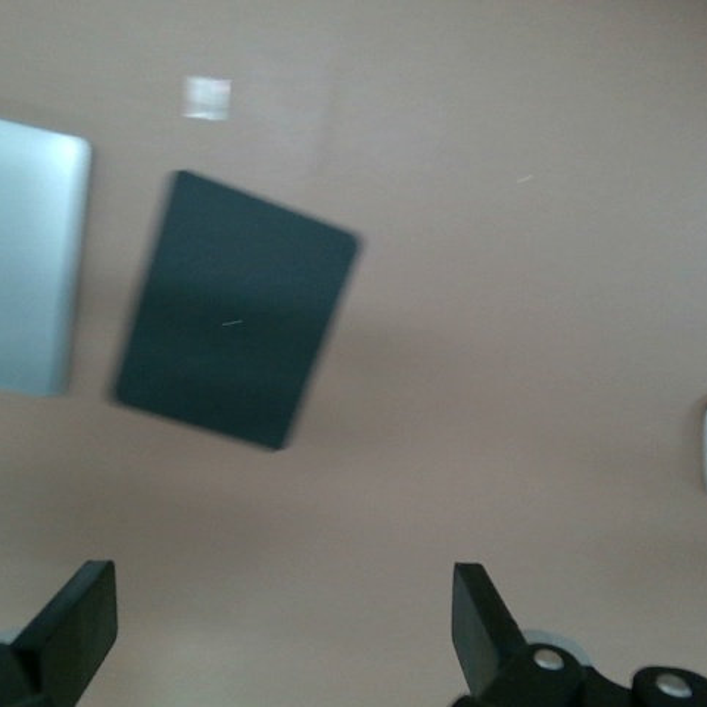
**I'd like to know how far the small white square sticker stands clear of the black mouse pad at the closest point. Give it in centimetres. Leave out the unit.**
4.0

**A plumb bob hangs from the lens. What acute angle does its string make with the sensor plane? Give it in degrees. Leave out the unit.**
73

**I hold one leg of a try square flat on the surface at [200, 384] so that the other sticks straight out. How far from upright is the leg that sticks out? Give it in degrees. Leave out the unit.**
0

